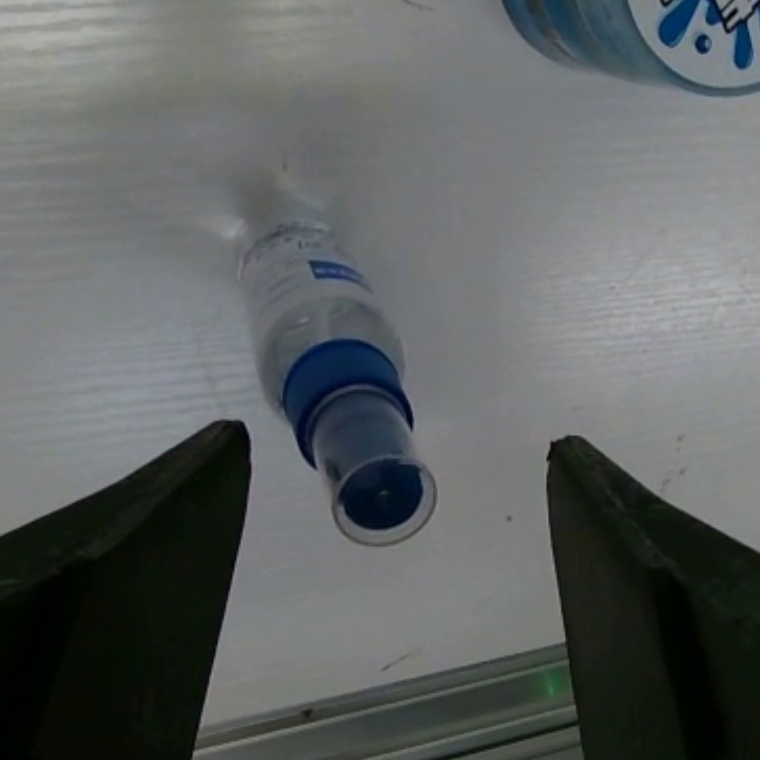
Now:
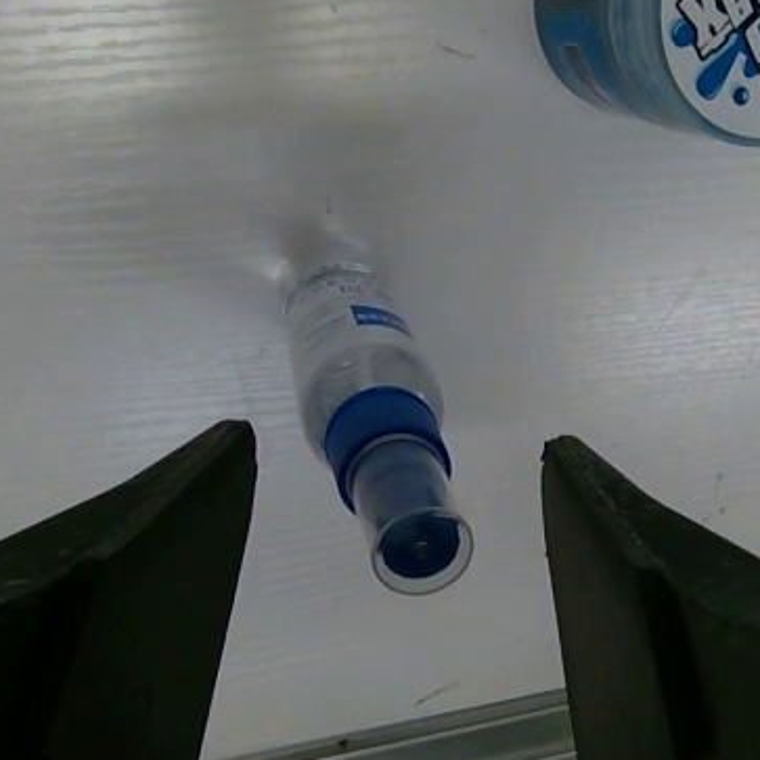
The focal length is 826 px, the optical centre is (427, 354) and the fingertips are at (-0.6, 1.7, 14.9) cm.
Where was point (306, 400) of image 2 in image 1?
[263, 359]
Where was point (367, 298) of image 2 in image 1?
[325, 253]
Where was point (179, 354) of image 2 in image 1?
[131, 318]
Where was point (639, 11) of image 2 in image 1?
out of view
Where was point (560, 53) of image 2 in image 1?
[520, 5]
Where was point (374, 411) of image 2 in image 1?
[332, 363]
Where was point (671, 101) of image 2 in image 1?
[633, 49]
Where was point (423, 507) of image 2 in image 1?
[385, 455]
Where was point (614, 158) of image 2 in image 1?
[578, 118]
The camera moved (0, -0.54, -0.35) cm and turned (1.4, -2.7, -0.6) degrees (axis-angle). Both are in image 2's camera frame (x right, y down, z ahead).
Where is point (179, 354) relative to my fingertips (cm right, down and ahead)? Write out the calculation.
Match in image 1: (131, 318)
Lens distortion: small
Corrected for the turn = (131, 318) rotated by (-1.4, 2.7, 0.6) degrees = (175, 336)
Parallax in y = 336 − 354 = -18 px
Pixels from centre = 336 − 354 = -18 px
Depth = (focal length × move down − pixels from centre × move ahead) ÷ parallax = (826 × (-0.54) − (-18) × (-0.35)) ÷ (-18) = (-446.04 − 6.3) ÷ (-18) = -452.34 ÷ (-18) = 25.1 cm
Right of the camera = (x − centre x) × depth ÷ focal length = (179 − 427) × 25.1 ÷ 826 = -7.5 cm
Down from the camera = (y − centre y) × depth ÷ focal length = (354 − 354) × 25.1 ÷ 826 = 0.0 cm
Offset = (right, down, depth) − fingertips = (-7.5, 0.0, 25.1) − (-0.6, 1.7, 14.9) = (-6.9, -1.7, 10.2) cm
If I closed now, would that point be between the fingertips? no
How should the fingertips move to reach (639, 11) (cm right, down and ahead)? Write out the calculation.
Match in image 1: out of view, so can't triangulate
Depth by eye ≈ 17.0 cm
Right of the camera = (x − centre x) × depth ÷ focal length = (639 − 427) × 17.0 ÷ 826 = 4.4 cm
Down from the camera = (y − centre y) × depth ÷ focal length = (11 − 354) × 17.0 ÷ 826 = -7.1 cm
Offset = (right, down, depth) − fingertips = (4.4, -7.1, 17.0) − (-0.6, 1.7, 14.9) = (5.0, -8.8, 2.1) cm
If I closed now, would that point be between the fingertips? no
